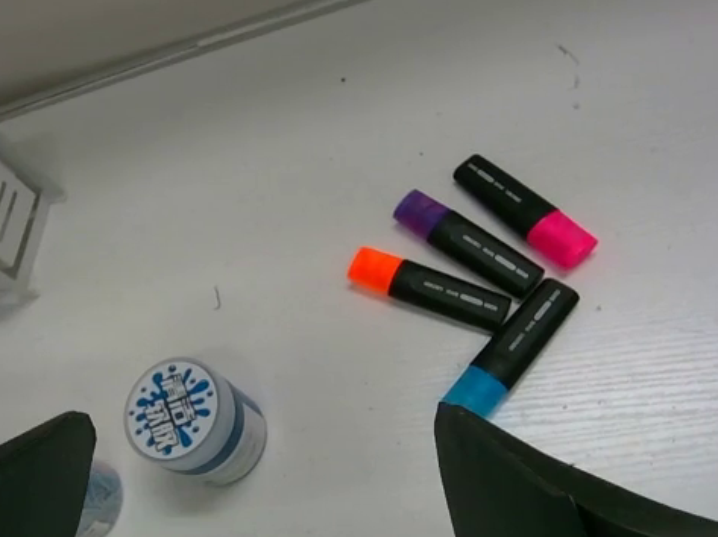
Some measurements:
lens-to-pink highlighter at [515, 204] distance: 15.0 inches
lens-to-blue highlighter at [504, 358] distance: 13.5 inches
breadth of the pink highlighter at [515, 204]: 1.0 inches
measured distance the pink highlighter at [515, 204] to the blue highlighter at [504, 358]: 4.2 inches
